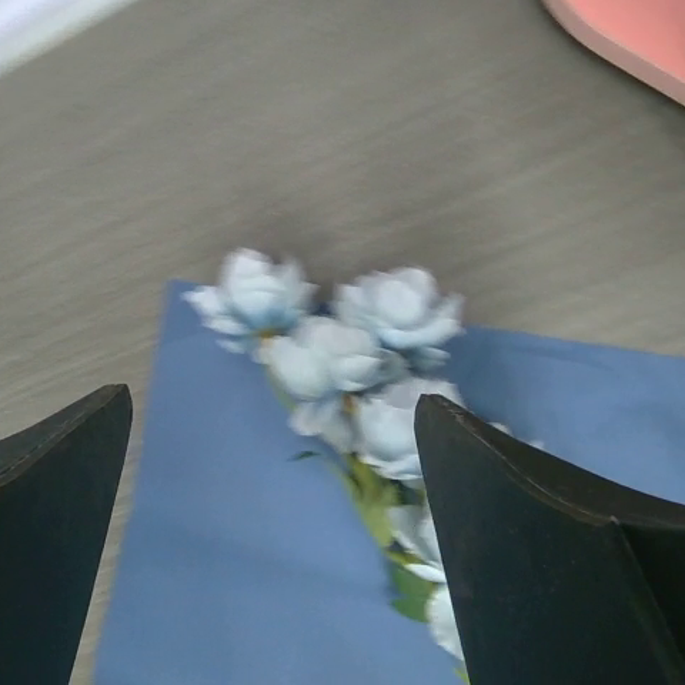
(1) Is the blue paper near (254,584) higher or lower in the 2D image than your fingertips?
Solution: The blue paper near (254,584) is lower in the 2D image.
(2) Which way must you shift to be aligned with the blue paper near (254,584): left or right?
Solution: That's left.
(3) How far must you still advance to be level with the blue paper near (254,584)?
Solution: 0.015 metres ahead.
